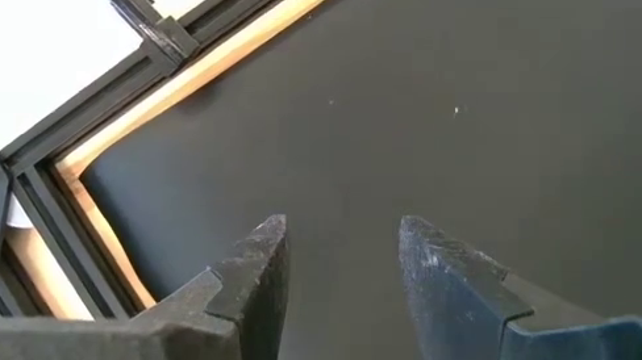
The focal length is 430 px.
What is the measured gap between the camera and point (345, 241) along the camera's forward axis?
0.255m

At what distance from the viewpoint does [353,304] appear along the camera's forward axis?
25.6 centimetres

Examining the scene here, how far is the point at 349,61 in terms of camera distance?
0.251m

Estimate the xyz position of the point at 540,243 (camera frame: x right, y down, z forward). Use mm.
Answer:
(126, 37, 249)

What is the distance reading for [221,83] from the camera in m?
0.256

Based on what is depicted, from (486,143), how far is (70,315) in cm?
27.1

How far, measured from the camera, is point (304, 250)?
25.6 centimetres

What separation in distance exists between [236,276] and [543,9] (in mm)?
252

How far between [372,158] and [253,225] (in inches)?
3.23

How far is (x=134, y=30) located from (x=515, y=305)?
0.768 feet

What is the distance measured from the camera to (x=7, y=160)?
25.0 centimetres

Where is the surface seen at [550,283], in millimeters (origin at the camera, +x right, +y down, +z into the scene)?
(132, 59, 249)

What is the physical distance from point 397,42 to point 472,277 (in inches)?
7.94

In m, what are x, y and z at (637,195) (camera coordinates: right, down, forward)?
(0.180, 0.009, 0.245)

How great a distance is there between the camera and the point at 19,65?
0.256m

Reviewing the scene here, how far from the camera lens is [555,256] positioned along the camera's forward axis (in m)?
0.248

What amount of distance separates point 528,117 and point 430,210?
78 mm

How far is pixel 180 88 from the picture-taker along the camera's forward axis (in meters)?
0.254
